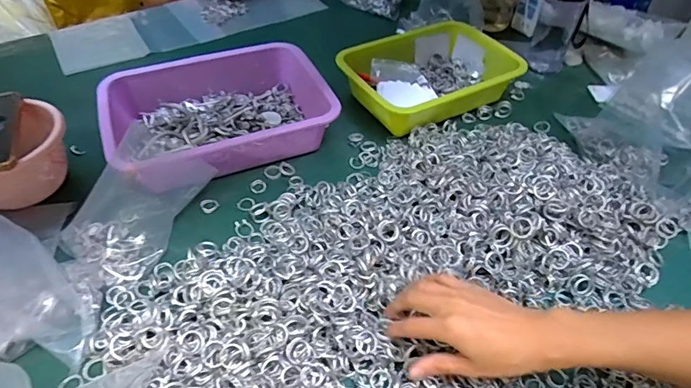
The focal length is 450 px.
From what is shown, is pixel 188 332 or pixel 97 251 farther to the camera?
pixel 97 251

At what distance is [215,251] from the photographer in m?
0.510

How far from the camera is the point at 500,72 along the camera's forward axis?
0.758m

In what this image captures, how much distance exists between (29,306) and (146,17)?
699 millimetres

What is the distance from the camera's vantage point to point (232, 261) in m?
0.483

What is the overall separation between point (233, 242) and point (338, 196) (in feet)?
0.464

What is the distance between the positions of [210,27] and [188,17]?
0.073m

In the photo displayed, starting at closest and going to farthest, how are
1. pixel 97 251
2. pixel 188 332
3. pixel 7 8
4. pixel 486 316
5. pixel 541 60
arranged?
pixel 486 316 < pixel 188 332 < pixel 97 251 < pixel 541 60 < pixel 7 8

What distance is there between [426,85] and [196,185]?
1.229 ft

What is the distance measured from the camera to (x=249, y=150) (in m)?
0.617

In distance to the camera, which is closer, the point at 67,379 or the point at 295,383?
the point at 295,383

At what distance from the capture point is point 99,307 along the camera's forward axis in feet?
1.561

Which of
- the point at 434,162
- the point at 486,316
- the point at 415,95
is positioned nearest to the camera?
the point at 486,316

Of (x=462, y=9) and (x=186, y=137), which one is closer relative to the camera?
(x=186, y=137)

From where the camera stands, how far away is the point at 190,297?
457 mm

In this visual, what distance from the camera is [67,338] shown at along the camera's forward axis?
442mm

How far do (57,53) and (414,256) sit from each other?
0.766 metres

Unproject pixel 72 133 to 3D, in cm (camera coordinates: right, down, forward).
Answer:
(-40.9, -9.1, 67.4)

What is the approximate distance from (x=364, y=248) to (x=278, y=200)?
14.5 cm

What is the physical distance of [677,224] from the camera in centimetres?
56.1

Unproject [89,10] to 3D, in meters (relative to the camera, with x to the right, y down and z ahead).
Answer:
(-0.742, -0.532, 1.307)

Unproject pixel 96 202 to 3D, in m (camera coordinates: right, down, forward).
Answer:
(-0.287, 0.010, 0.520)

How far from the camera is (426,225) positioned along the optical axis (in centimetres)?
53.0
